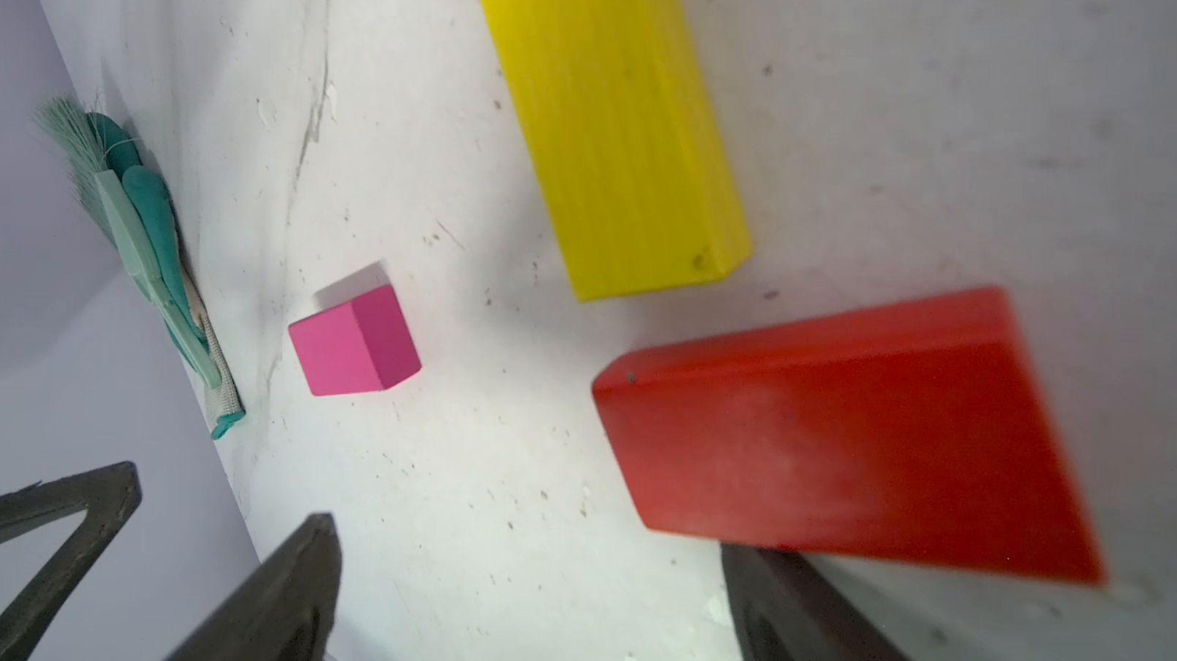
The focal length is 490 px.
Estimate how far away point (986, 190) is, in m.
0.060
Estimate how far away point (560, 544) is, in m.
0.136
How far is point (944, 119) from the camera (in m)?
0.061
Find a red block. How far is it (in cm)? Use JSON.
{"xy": [845, 428], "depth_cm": 6.5}
